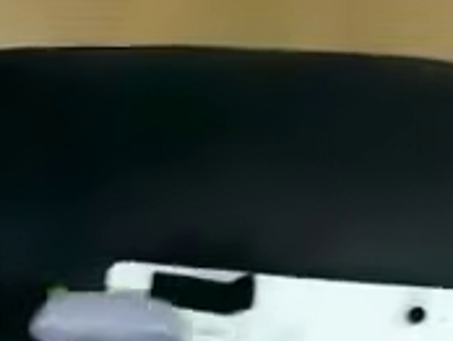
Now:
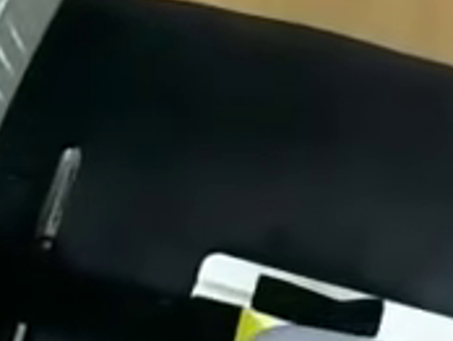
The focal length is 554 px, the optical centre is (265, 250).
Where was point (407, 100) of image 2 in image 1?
[273, 93]
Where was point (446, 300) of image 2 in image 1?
[342, 267]
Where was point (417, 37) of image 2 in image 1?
[344, 25]
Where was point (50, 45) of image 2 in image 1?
out of view
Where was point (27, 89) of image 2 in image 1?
out of view
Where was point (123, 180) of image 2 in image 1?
[37, 216]
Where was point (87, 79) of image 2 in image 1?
out of view
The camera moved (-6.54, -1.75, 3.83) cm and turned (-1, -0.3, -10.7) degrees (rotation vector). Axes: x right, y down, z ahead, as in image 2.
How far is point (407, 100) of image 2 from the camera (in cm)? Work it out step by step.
Same point in image 1: (273, 93)
Lens distortion: too large to triangulate
Depth ≈ 35.7 cm
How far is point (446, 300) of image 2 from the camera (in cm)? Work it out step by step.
Same point in image 1: (342, 267)
Lens distortion: too large to triangulate
Depth ≈ 31.8 cm
